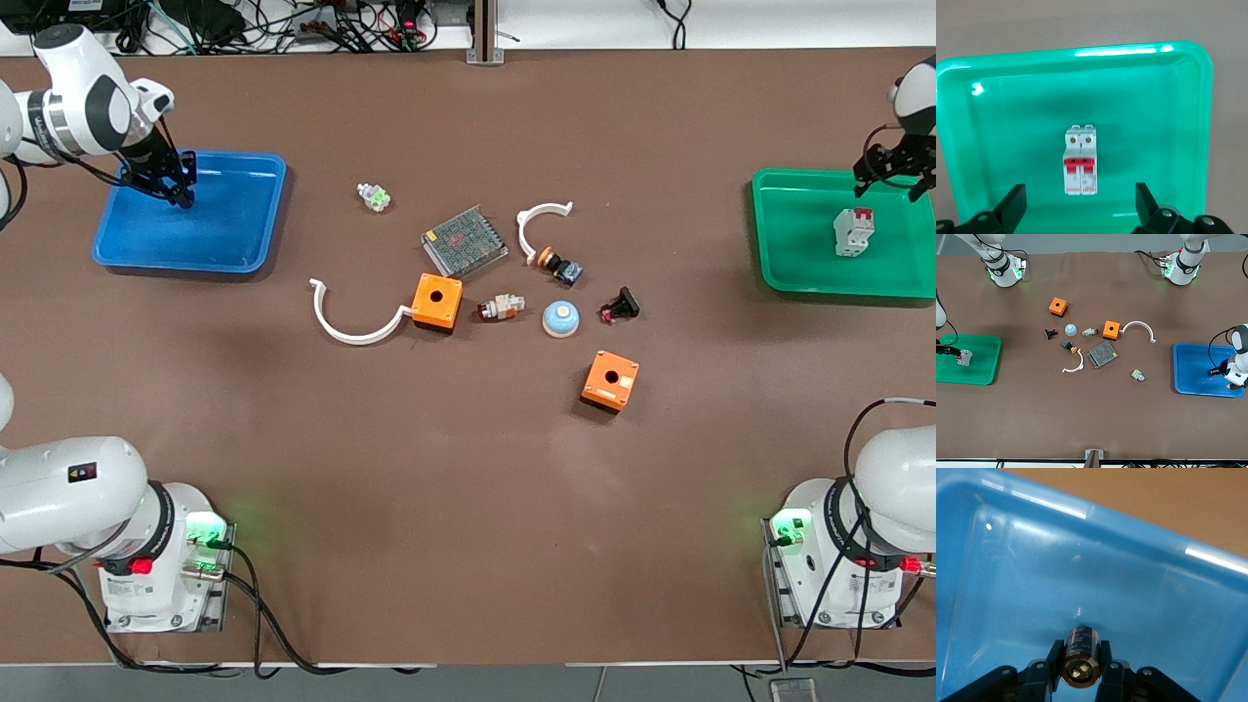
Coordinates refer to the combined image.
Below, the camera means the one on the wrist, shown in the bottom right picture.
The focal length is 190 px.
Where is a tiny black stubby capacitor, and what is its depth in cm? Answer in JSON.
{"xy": [1081, 655], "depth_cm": 12.9}
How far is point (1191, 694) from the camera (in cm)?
9.1
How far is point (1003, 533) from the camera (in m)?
0.161
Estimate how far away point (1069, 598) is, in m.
0.176
